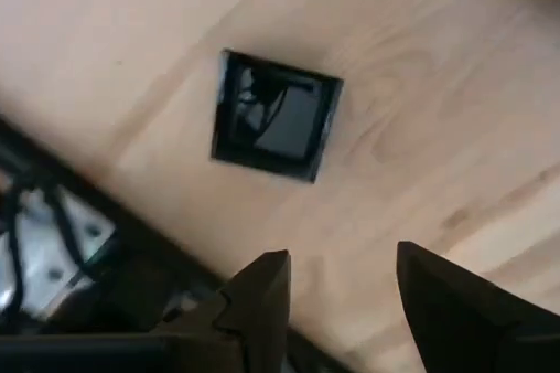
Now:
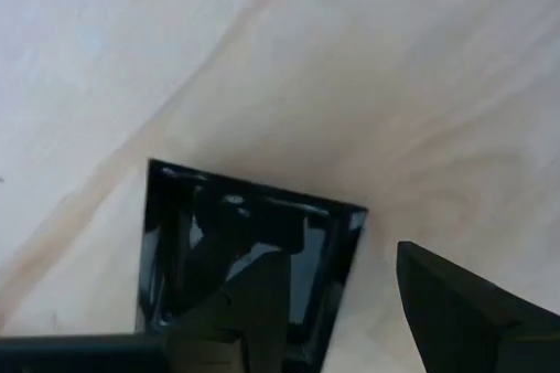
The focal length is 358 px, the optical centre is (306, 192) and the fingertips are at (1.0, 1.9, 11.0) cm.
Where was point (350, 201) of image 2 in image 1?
[334, 76]
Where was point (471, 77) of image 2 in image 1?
[405, 3]
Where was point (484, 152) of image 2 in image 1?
[410, 51]
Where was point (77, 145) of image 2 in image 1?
[169, 38]
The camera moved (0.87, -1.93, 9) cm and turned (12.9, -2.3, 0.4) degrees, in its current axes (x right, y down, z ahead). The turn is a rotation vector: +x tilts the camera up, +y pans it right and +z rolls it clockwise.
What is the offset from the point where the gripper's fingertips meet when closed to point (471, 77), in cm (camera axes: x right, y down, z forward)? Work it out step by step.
Match in image 1: (405, 3)
Lens distortion: small
With the camera's turn undone = (405, 3) rotated by (-12.9, 2.3, -0.4) degrees = (411, 94)
Parallax in x = 411 - 471 = -60 px
Pixels from centre = 411 - 306 = 105 px
Depth = (focal length × move right - pixels from centre × move ahead) / parallax = (358 × 0.87 - 105 × 9) / (-60) = (311.46 - 945) / (-60) = -633.54 / (-60) = 10.6 cm
Right of the camera = (x - centre x) × depth / focal length = (471 - 306) × 10.6 / 358 = 4.9 cm
Down from the camera = (y - centre y) × depth / focal length = (77 - 192) × 10.6 / 358 = -3.4 cm
Offset = (right, down, depth) - fingertips = (4.9, -3.4, 10.6) - (1.0, 1.9, 11.0) = (3.9, -5.3, -0.4) cm
Between the fingers? no
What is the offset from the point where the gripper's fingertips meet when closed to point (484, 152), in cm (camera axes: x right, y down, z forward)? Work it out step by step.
Match in image 1: (410, 51)
Lens distortion: small
With the camera's turn undone = (410, 51) rotated by (-12.9, 2.3, -0.4) degrees = (418, 136)
Parallax in x = 418 - 484 = -66 px
Pixels from centre = 418 - 306 = 112 px
Depth = (focal length × move right - pixels from centre × move ahead) / parallax = (358 × 0.87 - 112 × 9) / (-66) = (311.46 - 1008) / (-66) = -696.54 / (-66) = 10.6 cm
Right of the camera = (x - centre x) × depth / focal length = (484 - 306) × 10.6 / 358 = 5.3 cm
Down from the camera = (y - centre y) × depth / focal length = (152 - 192) × 10.6 / 358 = -1.2 cm
Offset = (right, down, depth) - fingertips = (5.3, -1.2, 10.6) - (1.0, 1.9, 11.0) = (4.3, -3.1, -0.4) cm
Between the fingers? no
